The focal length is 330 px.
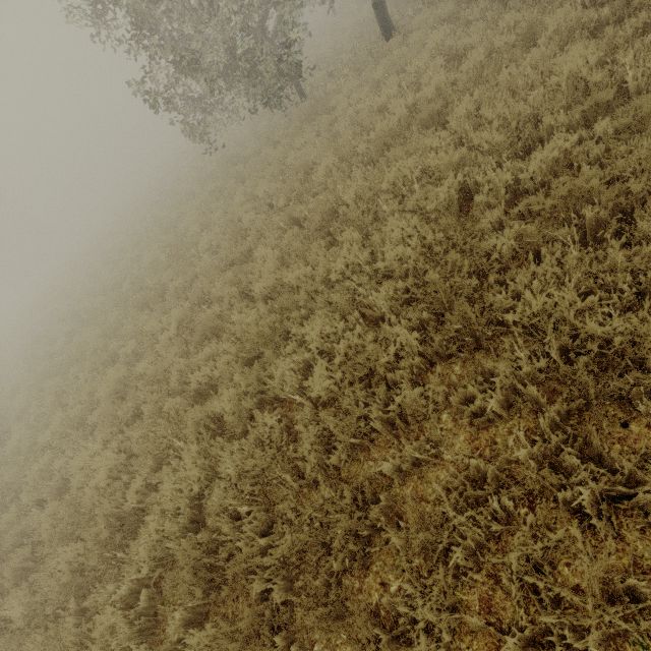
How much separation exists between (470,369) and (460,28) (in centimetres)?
908

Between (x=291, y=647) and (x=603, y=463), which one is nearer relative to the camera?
(x=603, y=463)

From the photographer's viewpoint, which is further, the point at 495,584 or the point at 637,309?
the point at 637,309

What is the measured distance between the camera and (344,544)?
2602 millimetres

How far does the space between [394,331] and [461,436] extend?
1227mm

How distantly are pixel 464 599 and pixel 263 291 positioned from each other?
508cm

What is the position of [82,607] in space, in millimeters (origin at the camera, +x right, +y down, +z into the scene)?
(-3366, 3916, 4516)

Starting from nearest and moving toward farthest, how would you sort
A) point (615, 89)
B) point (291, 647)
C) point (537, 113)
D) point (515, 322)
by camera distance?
1. point (291, 647)
2. point (515, 322)
3. point (615, 89)
4. point (537, 113)

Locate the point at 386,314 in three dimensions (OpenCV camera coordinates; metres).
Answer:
(0.81, -0.14, 4.35)

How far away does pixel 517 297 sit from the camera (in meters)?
3.38

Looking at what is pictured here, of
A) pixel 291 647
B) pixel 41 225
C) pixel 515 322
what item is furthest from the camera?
pixel 41 225

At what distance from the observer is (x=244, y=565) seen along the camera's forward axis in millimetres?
3105

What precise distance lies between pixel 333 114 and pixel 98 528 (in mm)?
11250

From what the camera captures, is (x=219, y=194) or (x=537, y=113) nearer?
(x=537, y=113)

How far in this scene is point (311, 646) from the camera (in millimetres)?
2795

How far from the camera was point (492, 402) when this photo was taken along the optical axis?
277 centimetres

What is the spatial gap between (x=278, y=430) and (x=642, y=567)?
3361mm

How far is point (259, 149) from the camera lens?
545 inches

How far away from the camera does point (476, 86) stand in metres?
6.05

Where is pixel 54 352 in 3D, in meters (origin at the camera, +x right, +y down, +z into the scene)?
(-10.90, 1.08, 13.09)

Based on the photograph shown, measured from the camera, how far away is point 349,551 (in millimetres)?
2654

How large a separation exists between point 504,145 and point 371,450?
443 cm

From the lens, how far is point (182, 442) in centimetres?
489
